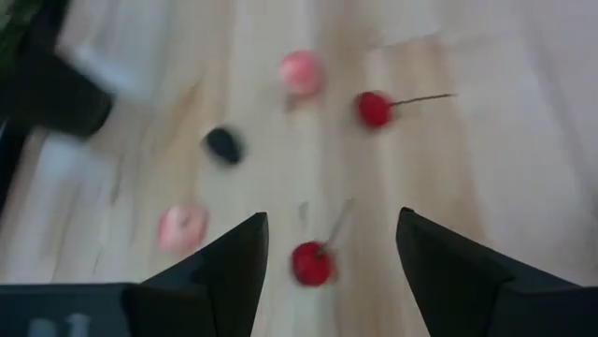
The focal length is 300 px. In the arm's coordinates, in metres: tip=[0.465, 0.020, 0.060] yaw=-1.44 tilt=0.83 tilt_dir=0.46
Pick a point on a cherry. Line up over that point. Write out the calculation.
Cherry: pixel (311, 262)
Spot straight below the gripper: (362, 253)
Gap right in the picture: about -0.025 m
Gap up in the picture: about -0.006 m
Picture right, in the arm's axes = (cos(yaw), sin(yaw)) = (cos(-1.44), sin(-1.44)) = (0.130, -0.991)
Picture up, in the arm's axes = (-sin(yaw), cos(yaw)) = (0.991, 0.130)
Move = gap right * picture right + gap up * picture up = -0.025 * (0.130, -0.991) + (-0.006) * (0.991, 0.130) = (-0.009, 0.024) m
New position = tip + move = (0.465, 0.020) + (-0.009, 0.024) = (0.456, 0.044) m
Distance to move = sqrt((-0.009)^2 + 0.024^2) = 0.026 m
Already lined up (within 0.02 m)? 0.026 >= 0.02, so no
